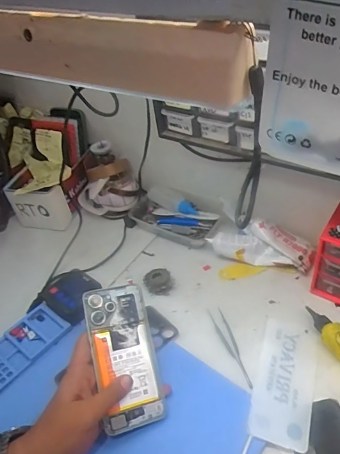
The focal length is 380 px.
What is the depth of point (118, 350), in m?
0.478
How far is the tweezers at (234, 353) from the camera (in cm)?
54.2
